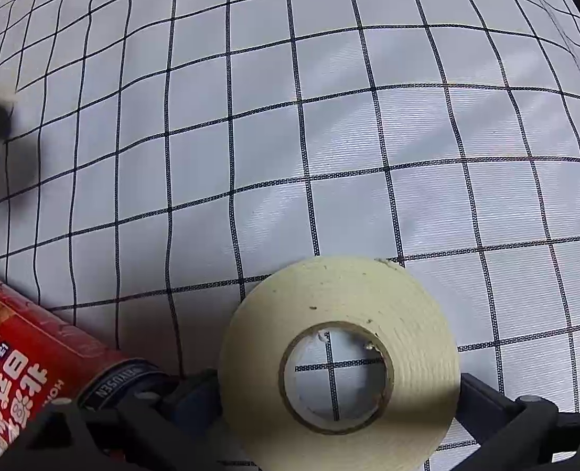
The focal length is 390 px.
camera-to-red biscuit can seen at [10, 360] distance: 12 cm.
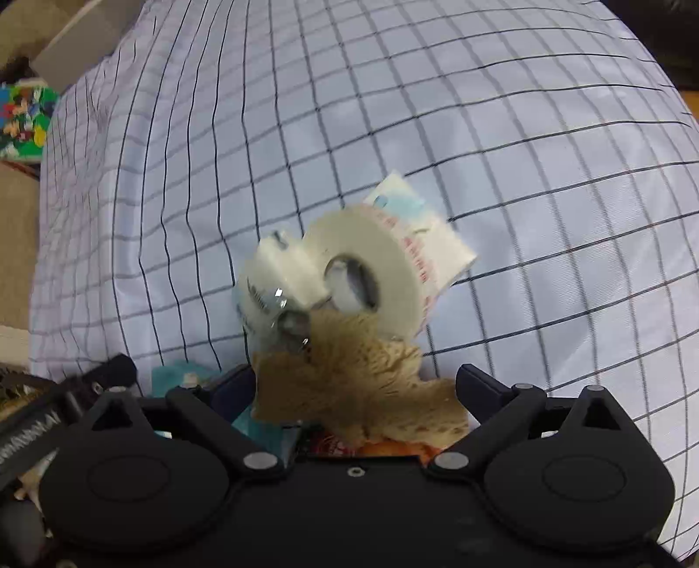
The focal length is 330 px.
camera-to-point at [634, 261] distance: 16 cm.
